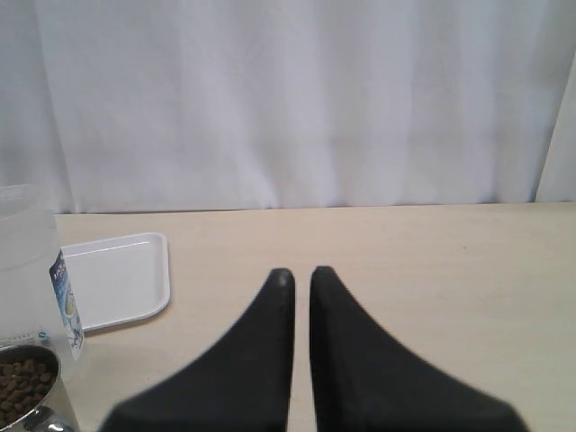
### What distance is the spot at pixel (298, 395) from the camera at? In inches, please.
14.5 in

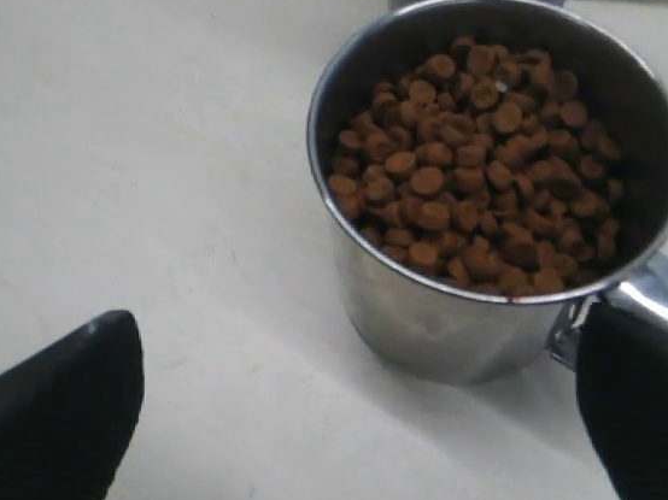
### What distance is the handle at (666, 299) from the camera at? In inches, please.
5.0 in

